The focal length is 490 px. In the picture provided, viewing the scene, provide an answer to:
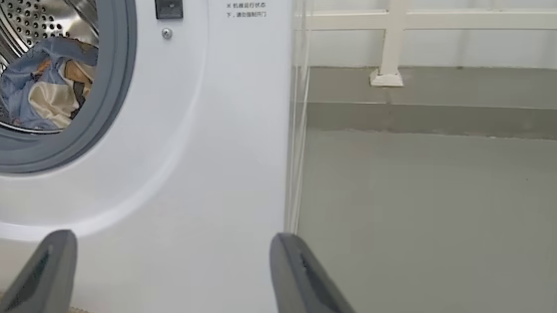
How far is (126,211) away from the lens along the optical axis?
0.44 meters

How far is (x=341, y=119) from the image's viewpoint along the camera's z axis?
3.762ft

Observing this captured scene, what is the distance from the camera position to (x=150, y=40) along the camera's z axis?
1.232ft

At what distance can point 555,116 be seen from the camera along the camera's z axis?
1.14 m

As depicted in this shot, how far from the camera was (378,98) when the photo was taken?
1147 mm

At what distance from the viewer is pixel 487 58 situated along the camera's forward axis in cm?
125.7

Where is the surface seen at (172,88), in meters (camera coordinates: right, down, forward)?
(-0.085, -0.056, 0.394)

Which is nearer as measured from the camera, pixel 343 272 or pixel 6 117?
pixel 6 117

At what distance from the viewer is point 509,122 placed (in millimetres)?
1159

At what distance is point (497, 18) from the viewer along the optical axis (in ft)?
3.60

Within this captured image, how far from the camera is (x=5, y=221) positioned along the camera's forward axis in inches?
18.80

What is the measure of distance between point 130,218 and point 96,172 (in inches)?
2.17

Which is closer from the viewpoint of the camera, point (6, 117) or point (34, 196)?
point (34, 196)

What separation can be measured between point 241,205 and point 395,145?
0.77 metres

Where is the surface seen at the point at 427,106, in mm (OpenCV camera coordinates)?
(309, -107, 1142)

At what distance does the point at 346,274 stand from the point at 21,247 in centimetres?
46.8

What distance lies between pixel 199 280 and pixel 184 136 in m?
0.15

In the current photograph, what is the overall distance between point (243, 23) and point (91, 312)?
357mm

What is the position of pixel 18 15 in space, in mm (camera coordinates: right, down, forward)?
(-386, -216, 674)

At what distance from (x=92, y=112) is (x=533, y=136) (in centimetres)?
102.6

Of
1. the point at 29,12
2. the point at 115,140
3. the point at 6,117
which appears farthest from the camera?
the point at 29,12

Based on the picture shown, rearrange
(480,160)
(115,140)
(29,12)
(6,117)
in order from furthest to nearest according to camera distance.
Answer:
(480,160) → (29,12) → (6,117) → (115,140)

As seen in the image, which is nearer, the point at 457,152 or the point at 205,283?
the point at 205,283
